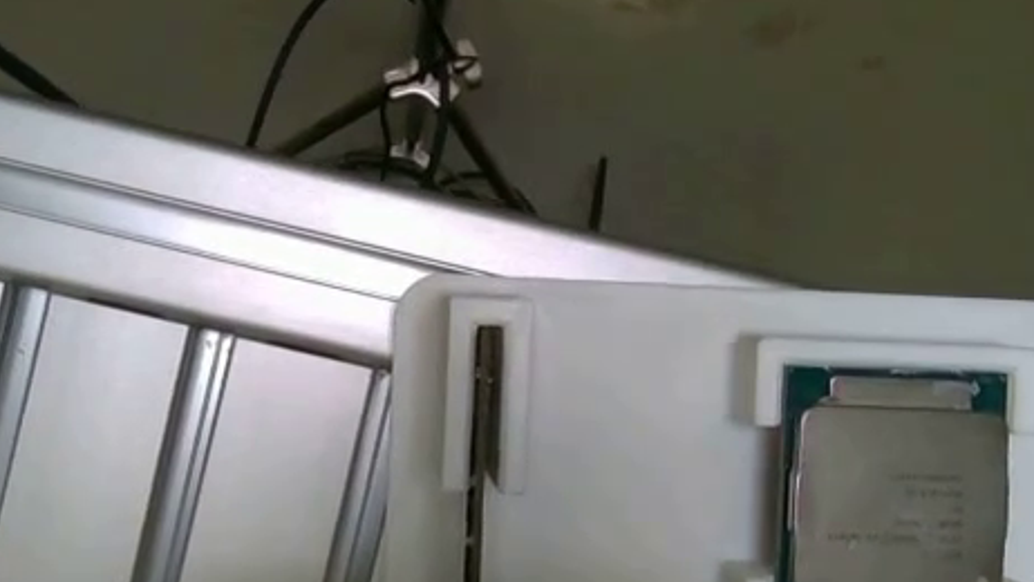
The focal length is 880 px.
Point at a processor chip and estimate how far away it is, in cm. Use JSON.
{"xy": [896, 453], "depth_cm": 16.9}
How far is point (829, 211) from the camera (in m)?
1.070
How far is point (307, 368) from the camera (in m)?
0.186
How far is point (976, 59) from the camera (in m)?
1.091
